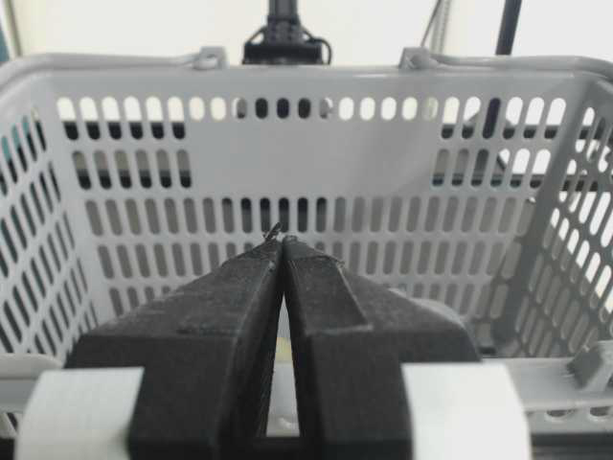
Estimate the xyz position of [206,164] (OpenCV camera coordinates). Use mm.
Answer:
(-71, -49, 484)

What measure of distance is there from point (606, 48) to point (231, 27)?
758 mm

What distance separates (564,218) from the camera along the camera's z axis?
48.8cm

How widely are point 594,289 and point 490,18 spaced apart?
2.784 feet

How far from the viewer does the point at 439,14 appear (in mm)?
1146

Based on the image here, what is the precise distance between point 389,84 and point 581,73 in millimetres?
136

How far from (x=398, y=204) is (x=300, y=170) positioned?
9.4 cm

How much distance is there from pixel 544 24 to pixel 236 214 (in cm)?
96.1

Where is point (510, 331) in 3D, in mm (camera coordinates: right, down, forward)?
(196, 96, 554)

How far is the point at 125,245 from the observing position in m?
0.52

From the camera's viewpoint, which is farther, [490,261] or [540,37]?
[540,37]

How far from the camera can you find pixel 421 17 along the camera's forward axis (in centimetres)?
114.3

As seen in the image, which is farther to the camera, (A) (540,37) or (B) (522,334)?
(A) (540,37)

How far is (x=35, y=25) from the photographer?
117.7cm

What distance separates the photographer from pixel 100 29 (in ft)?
3.88

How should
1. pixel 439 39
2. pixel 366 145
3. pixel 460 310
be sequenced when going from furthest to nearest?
pixel 439 39 > pixel 460 310 > pixel 366 145

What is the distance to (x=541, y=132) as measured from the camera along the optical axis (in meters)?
0.46

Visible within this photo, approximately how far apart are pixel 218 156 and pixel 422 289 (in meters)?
0.23

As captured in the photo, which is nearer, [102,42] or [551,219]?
[551,219]

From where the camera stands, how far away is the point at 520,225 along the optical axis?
0.53 m

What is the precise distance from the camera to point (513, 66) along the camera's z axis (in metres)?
0.43

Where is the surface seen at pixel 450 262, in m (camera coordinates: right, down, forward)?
(0.138, 0.032, 0.543)

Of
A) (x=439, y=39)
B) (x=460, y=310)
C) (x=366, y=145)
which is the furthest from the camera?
(x=439, y=39)
